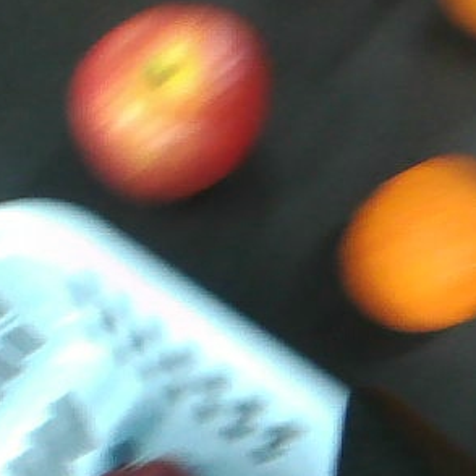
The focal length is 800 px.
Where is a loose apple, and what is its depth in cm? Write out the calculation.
Location: (169, 99)
Edges: (127, 20), (218, 180)
Size in the image = sqrt((218 - 127)**2 + (180 - 20)**2) = 184 px
True size ~ 9.4 cm
Distance from the camera = focal length * true size / size in the image = 800 * 9.4 / 184 = 40.9 cm
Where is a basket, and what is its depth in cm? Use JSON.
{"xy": [25, 233], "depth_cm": 31.3}
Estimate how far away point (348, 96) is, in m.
0.478
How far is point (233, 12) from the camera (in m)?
0.505
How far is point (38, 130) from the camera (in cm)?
49.7
